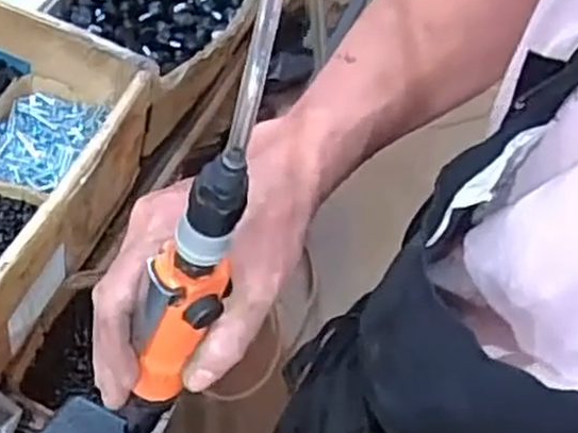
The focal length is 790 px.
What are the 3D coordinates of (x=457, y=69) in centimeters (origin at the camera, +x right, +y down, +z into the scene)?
(9.2, -8.6, 48.7)

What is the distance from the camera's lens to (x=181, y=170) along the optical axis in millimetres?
1018

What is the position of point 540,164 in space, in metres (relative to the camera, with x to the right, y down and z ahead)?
(0.102, -0.023, 0.368)

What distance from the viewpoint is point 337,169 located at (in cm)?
46.0

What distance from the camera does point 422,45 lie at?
48.2 cm

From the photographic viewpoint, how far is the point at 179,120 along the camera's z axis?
0.961m

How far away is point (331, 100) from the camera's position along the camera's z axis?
1.540 feet

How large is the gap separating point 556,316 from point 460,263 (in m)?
0.055

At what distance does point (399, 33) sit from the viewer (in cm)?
48.2

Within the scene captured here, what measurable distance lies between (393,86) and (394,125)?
2.4 cm

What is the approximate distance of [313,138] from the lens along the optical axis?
45.3cm

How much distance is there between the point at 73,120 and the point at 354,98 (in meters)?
0.489

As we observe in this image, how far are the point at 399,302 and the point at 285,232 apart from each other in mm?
87

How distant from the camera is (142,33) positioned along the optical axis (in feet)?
3.250

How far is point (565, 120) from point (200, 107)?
0.677 metres

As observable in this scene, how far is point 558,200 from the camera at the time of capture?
344 mm

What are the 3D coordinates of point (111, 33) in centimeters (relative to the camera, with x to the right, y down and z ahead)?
(-23.0, -23.7, 98.4)
